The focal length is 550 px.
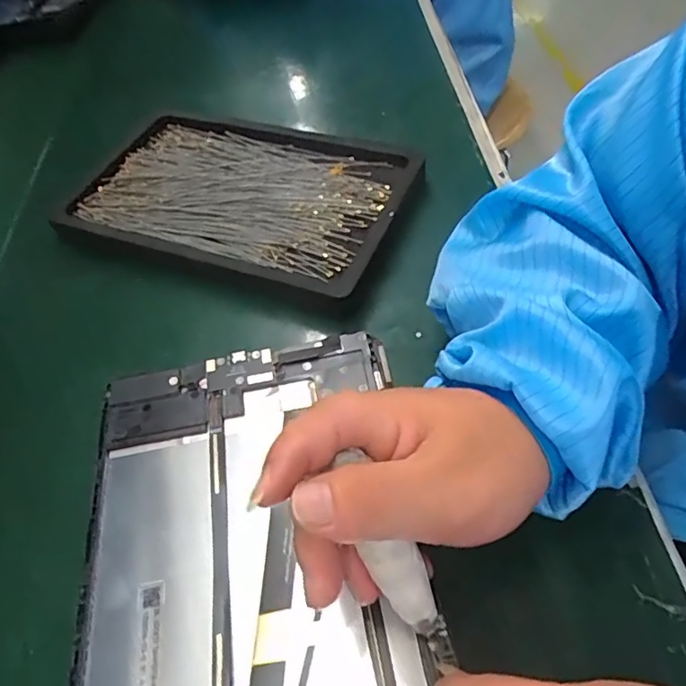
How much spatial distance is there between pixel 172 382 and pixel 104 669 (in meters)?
0.13

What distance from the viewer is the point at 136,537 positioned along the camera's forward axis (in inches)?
10.00

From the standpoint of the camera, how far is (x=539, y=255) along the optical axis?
0.25 meters

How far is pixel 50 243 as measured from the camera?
0.40 meters

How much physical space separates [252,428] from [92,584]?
9.7 cm

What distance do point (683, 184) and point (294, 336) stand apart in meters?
0.24

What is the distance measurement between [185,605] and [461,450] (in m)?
0.14

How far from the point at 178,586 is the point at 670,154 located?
27.3 cm

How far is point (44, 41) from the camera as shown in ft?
2.28

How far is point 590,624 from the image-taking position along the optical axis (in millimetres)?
240

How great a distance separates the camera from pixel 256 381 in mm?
293

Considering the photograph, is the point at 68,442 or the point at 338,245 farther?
the point at 338,245

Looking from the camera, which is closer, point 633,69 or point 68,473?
point 633,69

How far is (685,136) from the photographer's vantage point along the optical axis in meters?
0.22

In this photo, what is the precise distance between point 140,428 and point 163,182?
21.7cm

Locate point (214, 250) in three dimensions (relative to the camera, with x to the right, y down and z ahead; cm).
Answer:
(-8.8, -6.4, 37.7)

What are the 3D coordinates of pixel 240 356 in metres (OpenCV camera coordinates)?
(-0.056, 0.007, 0.303)

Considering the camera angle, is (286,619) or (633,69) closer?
(286,619)

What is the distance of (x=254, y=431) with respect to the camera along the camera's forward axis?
0.28m

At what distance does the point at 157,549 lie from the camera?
0.25 meters

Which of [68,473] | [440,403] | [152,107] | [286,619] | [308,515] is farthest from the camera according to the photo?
[152,107]

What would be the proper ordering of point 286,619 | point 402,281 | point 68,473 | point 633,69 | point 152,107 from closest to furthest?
point 286,619 < point 633,69 < point 68,473 < point 402,281 < point 152,107

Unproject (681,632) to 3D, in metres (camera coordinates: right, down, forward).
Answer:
(0.141, 0.120, 0.229)
